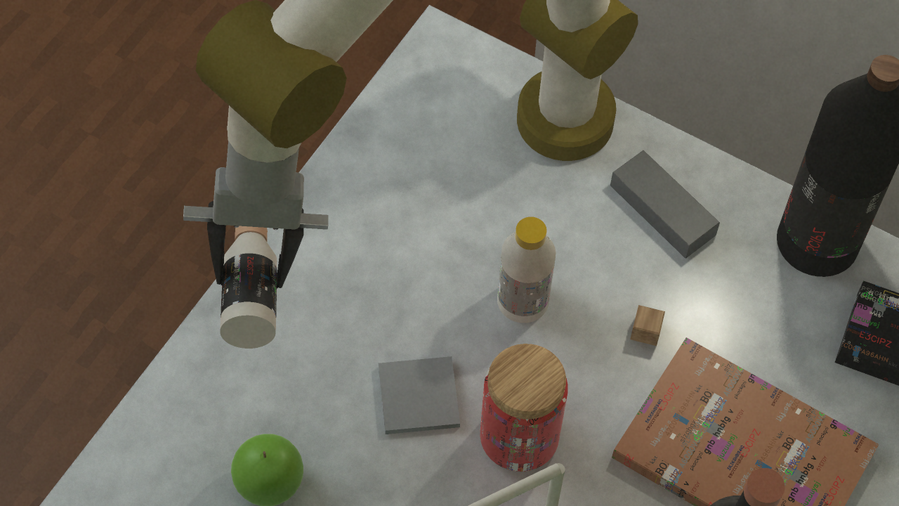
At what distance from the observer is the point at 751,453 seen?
1702mm

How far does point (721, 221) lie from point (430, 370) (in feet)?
1.189

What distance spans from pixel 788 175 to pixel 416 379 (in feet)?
2.923

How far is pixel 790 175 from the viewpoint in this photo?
243.5 cm

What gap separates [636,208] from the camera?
185.6cm

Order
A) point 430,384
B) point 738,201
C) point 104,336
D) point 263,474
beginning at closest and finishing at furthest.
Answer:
point 263,474, point 430,384, point 738,201, point 104,336

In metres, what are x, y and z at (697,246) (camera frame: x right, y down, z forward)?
(0.262, -0.007, 1.831)

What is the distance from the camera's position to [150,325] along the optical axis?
8.166ft

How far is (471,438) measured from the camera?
1725 mm

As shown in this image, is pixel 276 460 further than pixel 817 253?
No

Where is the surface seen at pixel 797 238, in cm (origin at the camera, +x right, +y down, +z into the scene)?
(35.9, -1.5, 178.9)

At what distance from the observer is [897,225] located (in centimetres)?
239.1

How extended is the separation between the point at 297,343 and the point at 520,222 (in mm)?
271

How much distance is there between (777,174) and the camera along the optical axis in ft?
8.038

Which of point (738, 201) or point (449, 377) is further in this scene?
point (738, 201)

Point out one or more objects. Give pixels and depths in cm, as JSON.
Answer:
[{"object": "block", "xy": [664, 204], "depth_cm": 183.4}, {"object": "cube", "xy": [647, 325], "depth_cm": 176.1}]

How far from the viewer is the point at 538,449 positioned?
5.453 feet

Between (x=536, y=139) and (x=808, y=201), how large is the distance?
0.308 metres
